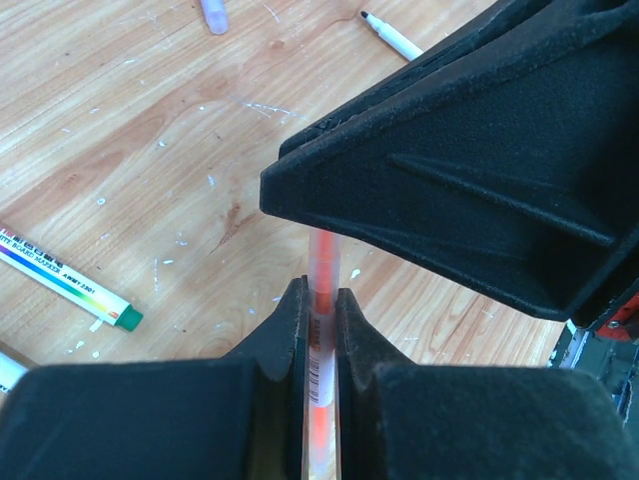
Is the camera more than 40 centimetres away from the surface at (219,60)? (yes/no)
No.
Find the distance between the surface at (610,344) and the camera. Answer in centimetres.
28
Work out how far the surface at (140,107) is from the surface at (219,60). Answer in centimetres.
5
